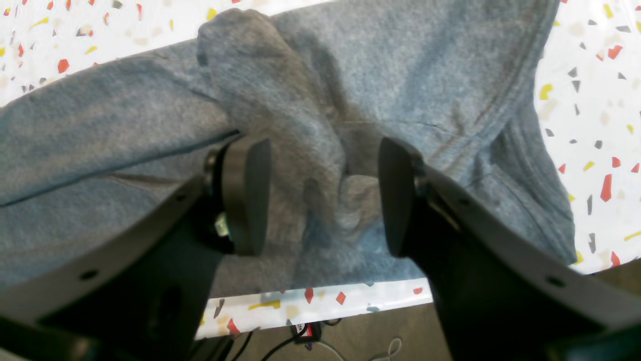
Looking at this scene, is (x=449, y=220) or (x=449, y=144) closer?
(x=449, y=220)

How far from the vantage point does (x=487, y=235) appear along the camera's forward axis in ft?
0.21

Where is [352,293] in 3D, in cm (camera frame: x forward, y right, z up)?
(22.5, 2.6, -9.2)

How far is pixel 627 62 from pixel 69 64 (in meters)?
0.45

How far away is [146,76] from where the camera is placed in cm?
22.3

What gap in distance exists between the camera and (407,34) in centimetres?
19.4

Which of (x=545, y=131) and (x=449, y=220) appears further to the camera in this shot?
(x=545, y=131)

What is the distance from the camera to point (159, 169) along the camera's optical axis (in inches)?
9.07

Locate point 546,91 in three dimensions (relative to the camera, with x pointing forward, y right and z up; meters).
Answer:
(0.209, 0.173, 0.069)

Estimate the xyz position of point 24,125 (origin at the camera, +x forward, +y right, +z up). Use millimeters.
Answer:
(240, -264, 49)

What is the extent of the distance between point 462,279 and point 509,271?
16 mm

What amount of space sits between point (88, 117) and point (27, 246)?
0.14 m

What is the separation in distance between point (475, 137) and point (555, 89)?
80 mm

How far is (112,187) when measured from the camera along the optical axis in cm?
23.5

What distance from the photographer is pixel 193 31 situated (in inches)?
8.81

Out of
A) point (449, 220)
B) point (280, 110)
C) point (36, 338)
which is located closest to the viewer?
point (36, 338)

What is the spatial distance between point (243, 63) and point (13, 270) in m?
0.30

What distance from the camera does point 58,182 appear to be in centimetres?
23.8

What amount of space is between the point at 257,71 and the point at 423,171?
0.474ft

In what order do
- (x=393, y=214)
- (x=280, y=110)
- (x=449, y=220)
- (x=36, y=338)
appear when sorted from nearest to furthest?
(x=36, y=338) < (x=449, y=220) < (x=393, y=214) < (x=280, y=110)

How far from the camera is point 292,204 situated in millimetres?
213

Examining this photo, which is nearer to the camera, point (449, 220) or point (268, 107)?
point (449, 220)

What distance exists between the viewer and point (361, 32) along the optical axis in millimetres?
196
